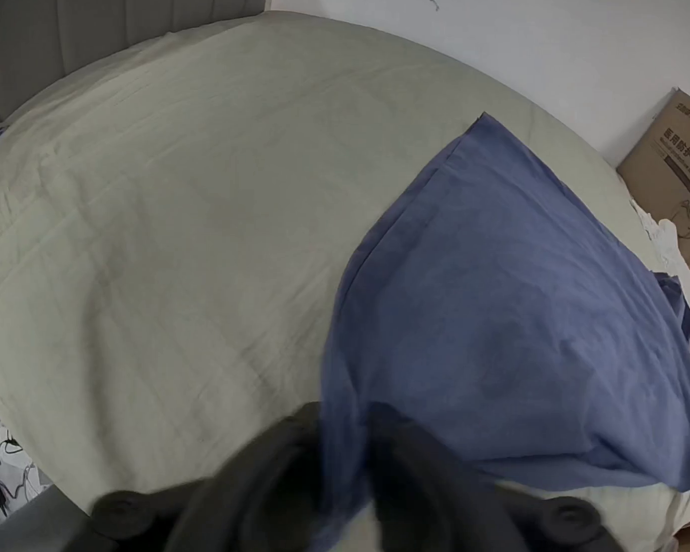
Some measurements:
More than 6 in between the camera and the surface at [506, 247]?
yes
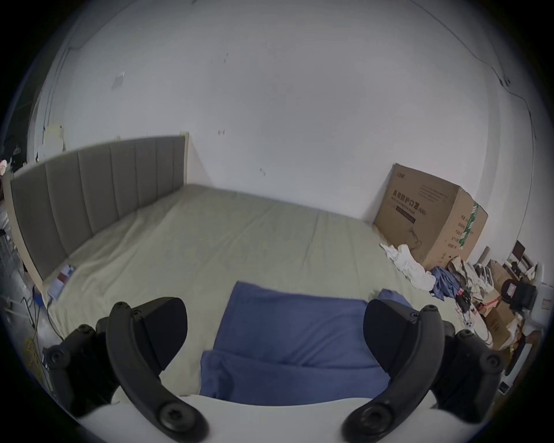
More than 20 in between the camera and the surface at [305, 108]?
yes
